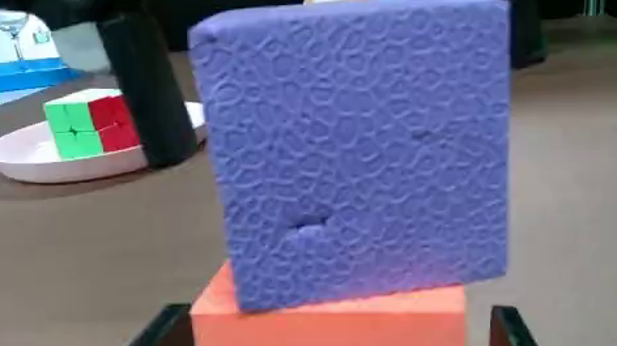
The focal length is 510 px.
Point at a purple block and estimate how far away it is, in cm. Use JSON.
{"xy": [360, 114], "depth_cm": 9.6}
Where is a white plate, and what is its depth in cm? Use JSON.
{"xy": [25, 146], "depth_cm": 44.0}
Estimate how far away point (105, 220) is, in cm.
31.5
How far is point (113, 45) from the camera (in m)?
0.151
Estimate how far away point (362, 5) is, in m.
0.096
